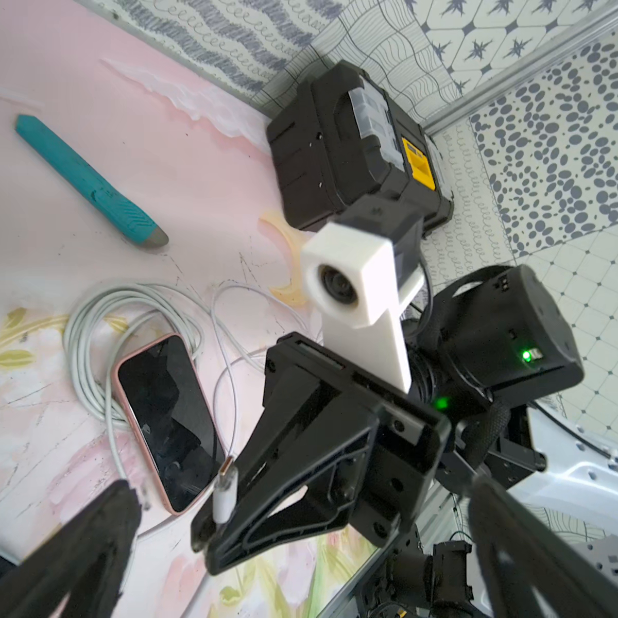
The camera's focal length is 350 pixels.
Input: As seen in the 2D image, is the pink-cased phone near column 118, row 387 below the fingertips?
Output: No.
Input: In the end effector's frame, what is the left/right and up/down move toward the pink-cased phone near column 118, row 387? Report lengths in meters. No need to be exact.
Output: It's 0.16 meters left and 0.11 meters down.
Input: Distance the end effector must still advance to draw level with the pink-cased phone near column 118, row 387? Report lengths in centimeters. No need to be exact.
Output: It's 17 centimeters.
